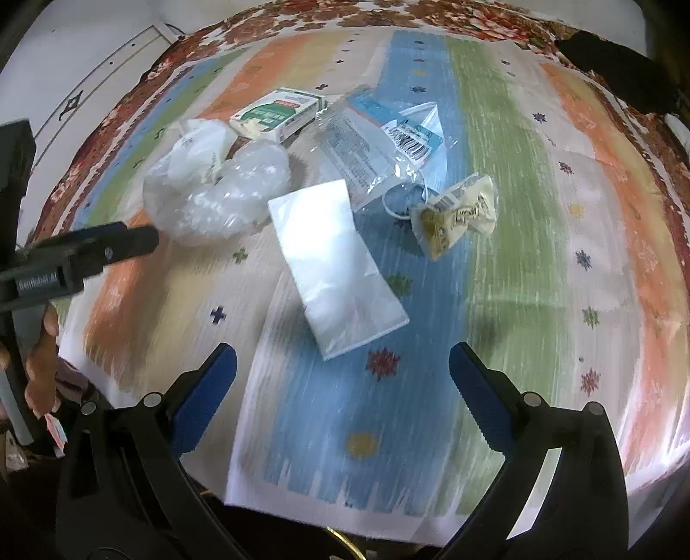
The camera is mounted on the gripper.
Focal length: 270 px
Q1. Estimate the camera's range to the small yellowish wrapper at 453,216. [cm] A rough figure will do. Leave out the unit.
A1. 18

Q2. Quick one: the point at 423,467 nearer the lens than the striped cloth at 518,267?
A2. Yes.

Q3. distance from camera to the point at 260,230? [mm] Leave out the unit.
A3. 238

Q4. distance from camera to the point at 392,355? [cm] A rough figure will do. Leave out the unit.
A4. 18

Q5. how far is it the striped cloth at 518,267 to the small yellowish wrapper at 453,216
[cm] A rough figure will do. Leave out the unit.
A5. 8

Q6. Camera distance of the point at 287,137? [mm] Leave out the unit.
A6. 265

